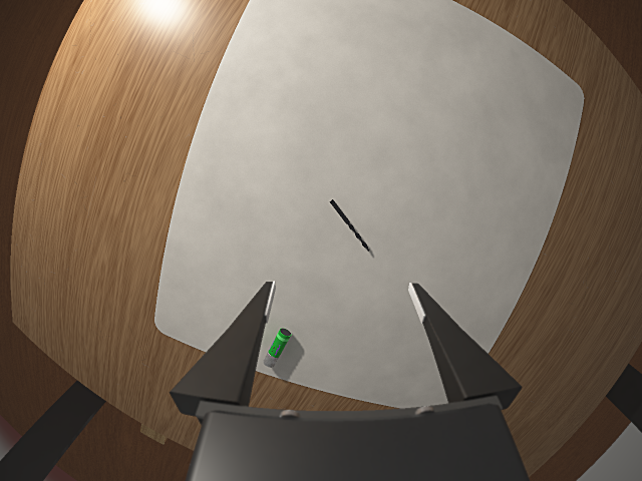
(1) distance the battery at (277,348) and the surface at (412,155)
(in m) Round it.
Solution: ~0.25 m
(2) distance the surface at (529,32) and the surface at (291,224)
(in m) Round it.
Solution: ~0.37 m
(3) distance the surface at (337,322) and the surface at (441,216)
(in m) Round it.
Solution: ~0.16 m
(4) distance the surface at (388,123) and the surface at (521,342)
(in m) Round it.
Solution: ~0.33 m
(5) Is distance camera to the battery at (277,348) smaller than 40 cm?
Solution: yes
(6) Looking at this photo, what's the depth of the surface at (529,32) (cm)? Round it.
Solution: Depth: 24 cm.
